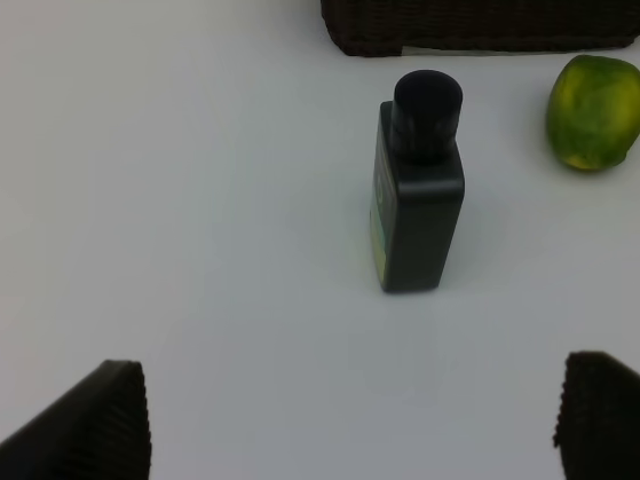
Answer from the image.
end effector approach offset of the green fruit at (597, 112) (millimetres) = 320
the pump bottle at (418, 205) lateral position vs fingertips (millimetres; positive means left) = -39
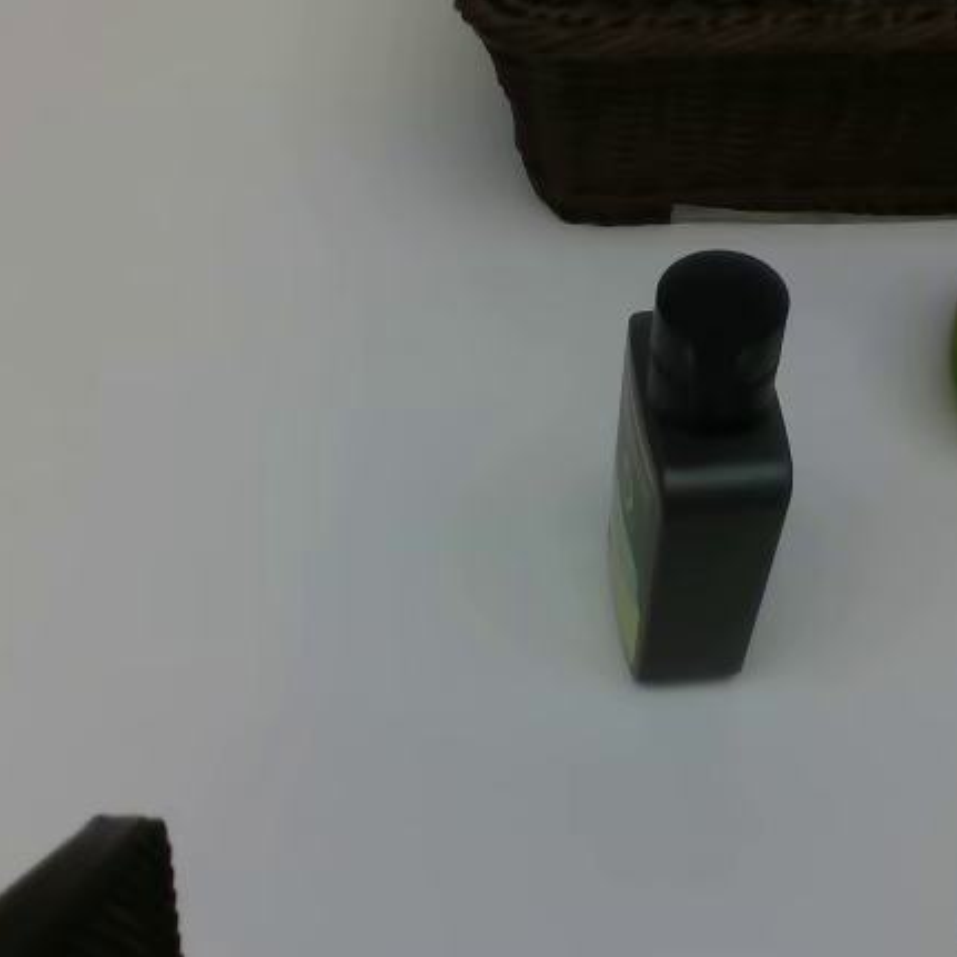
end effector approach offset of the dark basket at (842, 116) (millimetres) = 397
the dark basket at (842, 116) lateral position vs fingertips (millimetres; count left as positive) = -106
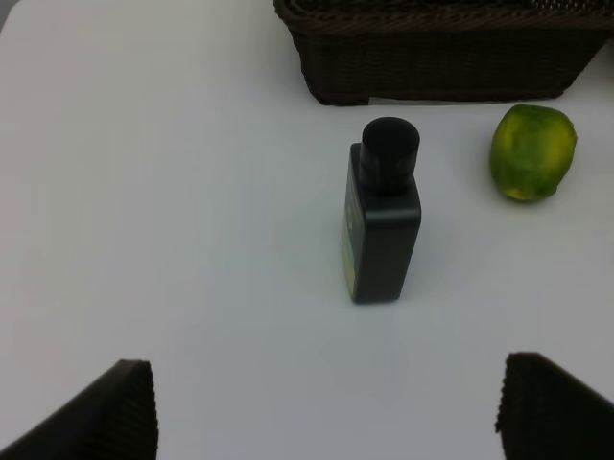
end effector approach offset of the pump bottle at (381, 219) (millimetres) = 208
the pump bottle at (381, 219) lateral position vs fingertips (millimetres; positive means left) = -38
